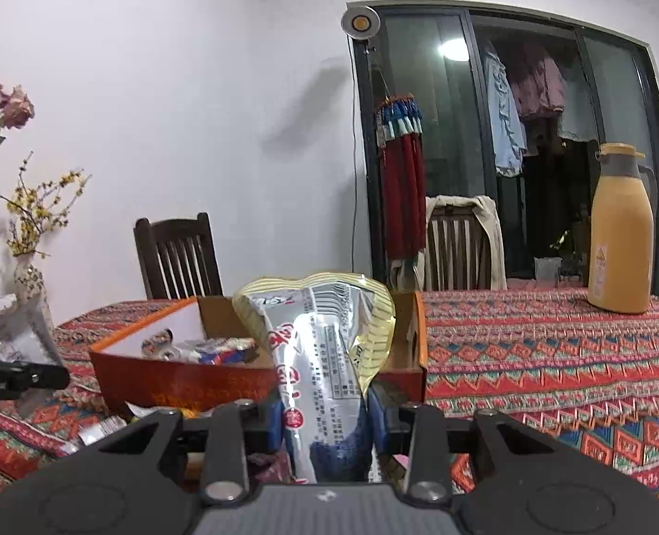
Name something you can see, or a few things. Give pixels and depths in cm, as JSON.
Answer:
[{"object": "silver-and-yellow bag", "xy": [327, 343], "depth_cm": 12.9}]

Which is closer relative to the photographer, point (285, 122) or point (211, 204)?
point (211, 204)

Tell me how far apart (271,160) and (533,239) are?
282.1 cm

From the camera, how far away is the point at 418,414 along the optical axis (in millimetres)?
86

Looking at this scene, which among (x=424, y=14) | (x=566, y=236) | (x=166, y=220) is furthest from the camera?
(x=566, y=236)

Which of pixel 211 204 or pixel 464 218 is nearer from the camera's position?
pixel 211 204

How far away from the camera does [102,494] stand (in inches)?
1.66

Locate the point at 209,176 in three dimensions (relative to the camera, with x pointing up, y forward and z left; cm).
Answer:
(40.0, 140.4, 51.1)

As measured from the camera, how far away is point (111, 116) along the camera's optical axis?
0.812 meters

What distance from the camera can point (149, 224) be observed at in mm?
970

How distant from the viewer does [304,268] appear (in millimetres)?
2074

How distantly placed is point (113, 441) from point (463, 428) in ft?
0.300

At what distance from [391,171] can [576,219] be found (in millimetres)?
2946

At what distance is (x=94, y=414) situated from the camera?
0.945ft

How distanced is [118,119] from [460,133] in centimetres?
184.1

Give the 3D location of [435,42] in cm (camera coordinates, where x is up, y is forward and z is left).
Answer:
(149.4, 185.8, -68.1)

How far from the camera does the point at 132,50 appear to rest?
85.2 cm

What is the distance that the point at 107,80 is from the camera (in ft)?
2.541
